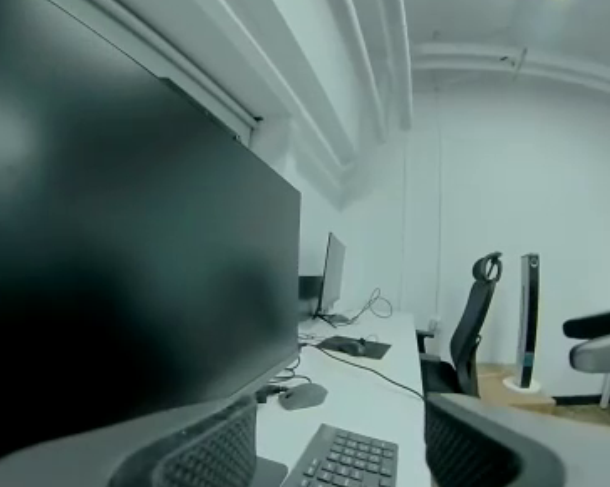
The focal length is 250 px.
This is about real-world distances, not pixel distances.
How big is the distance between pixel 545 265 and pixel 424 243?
1.043 m

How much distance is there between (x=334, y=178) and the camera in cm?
201.9

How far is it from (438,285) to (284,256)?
1810 mm

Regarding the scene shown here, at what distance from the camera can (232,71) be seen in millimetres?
961

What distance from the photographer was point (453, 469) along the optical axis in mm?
53

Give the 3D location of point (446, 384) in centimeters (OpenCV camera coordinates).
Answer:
(71.1, 72.1, 104.4)

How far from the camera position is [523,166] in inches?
65.17

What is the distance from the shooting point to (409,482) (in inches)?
9.40

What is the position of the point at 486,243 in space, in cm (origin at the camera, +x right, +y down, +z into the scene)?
(144.9, -3.0, 172.0)

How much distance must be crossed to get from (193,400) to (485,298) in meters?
1.275

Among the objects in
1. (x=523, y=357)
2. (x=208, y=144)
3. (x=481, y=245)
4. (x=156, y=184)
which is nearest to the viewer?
(x=156, y=184)

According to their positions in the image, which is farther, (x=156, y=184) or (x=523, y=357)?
(x=523, y=357)

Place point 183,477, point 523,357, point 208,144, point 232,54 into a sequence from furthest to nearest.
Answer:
point 523,357 > point 232,54 > point 208,144 > point 183,477

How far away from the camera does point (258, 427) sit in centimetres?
38.9

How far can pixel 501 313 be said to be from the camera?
1584 millimetres

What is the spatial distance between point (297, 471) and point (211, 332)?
21.8 cm

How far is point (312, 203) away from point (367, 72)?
2.682ft

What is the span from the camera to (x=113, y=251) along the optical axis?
0.546ft

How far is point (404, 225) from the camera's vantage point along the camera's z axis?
79.21 inches

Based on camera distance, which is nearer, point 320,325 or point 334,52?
point 320,325

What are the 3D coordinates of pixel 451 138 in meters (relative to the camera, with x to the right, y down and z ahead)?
(1.259, -0.975, 1.952)

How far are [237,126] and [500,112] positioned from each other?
2238mm

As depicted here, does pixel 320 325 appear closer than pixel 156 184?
No
